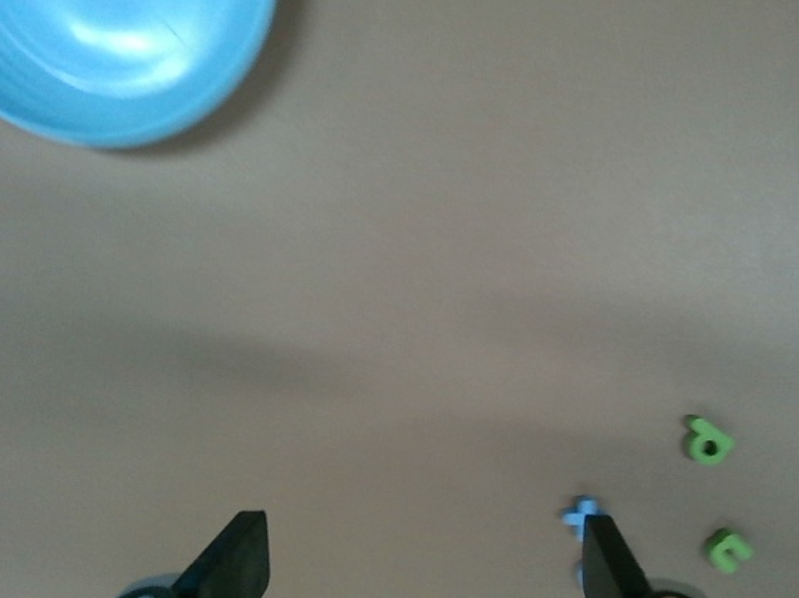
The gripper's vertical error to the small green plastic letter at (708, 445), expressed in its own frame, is 2.6 cm down.
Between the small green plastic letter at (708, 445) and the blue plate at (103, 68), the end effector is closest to the small green plastic letter.
